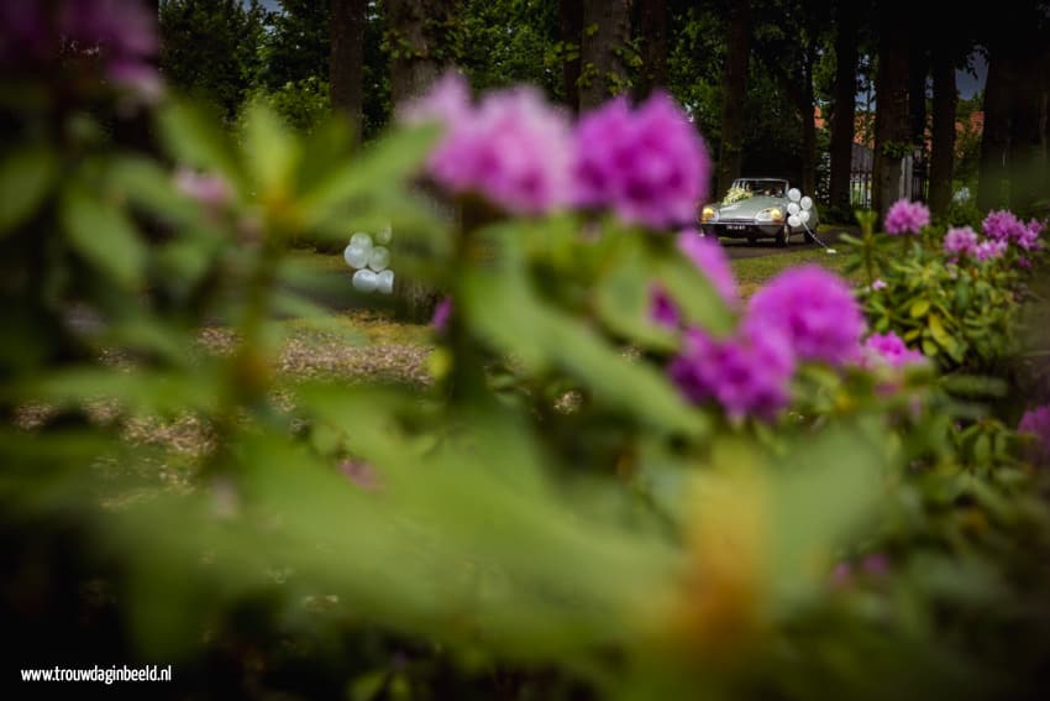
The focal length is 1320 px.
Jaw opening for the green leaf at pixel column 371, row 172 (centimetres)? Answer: around 3.5cm
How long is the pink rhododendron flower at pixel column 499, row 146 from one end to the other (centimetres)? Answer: around 13.5cm
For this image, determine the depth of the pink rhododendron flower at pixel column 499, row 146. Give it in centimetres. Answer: around 100.9cm
